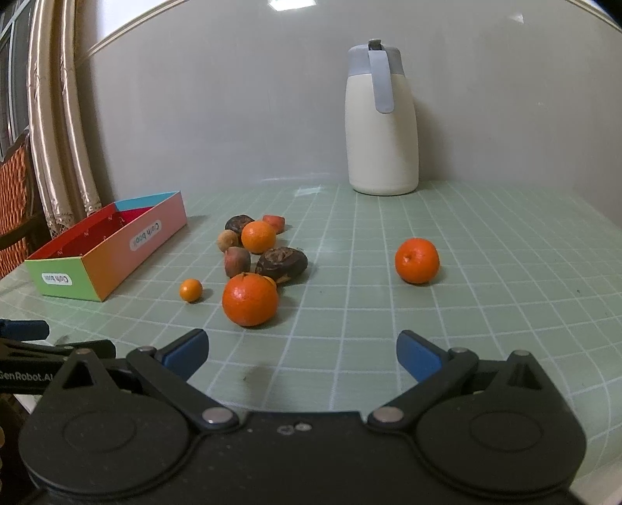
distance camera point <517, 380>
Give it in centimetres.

6.9 cm

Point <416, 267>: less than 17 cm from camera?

No

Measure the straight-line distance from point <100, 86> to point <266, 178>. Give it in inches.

25.0 in

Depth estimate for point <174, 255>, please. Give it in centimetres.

35.7 cm

